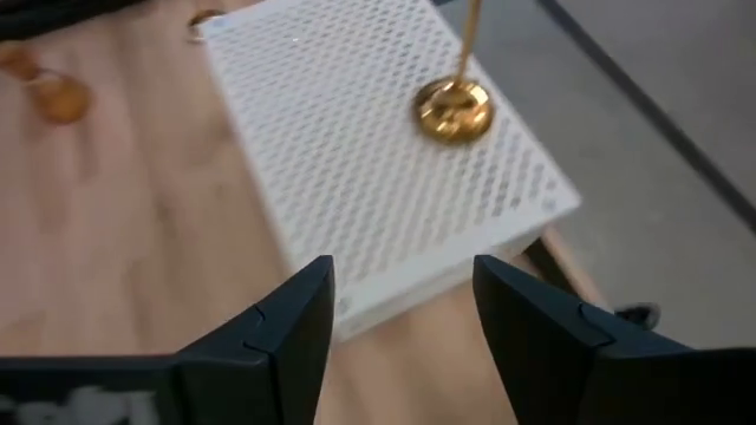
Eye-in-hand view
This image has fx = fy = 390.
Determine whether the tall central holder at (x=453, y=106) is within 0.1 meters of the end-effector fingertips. no
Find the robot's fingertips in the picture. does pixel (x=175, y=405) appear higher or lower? lower
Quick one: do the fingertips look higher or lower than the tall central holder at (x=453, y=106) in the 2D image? lower
